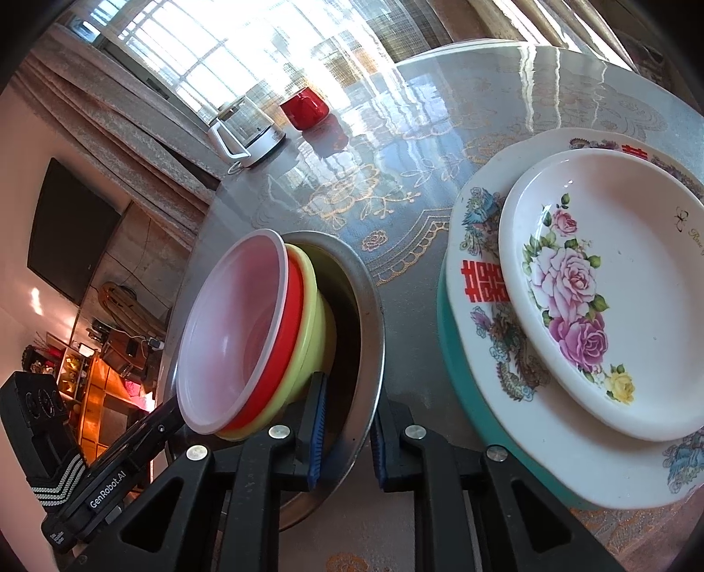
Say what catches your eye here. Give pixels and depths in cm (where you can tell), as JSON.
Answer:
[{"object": "teal plate", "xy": [462, 396], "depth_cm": 10.3}, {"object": "clear bowl", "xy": [229, 339]}, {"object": "patterned plate", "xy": [480, 335], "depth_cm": 8.9}, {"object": "rose plate", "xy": [616, 299]}]

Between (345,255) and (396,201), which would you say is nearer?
(345,255)

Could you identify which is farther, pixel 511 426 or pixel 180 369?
pixel 180 369

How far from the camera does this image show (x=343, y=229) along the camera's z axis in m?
0.23

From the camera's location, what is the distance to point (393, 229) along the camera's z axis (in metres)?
0.20

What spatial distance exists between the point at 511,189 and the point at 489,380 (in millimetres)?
93

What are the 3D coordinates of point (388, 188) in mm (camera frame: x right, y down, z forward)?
(39, -109, 229)

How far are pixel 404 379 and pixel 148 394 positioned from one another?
6.026ft

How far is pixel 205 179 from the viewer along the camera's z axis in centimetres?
86.6

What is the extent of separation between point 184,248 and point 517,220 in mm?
1529

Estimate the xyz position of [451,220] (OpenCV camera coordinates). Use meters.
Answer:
(0.049, -0.040, 0.116)

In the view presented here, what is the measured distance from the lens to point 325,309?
120 millimetres

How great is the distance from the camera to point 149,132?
63.2 centimetres

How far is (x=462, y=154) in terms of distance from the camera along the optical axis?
20.0cm

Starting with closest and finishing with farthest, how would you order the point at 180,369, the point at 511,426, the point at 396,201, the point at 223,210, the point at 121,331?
the point at 511,426, the point at 180,369, the point at 396,201, the point at 223,210, the point at 121,331

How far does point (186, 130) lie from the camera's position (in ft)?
2.40

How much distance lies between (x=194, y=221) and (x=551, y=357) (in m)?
1.31

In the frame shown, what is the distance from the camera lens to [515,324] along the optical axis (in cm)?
8.9
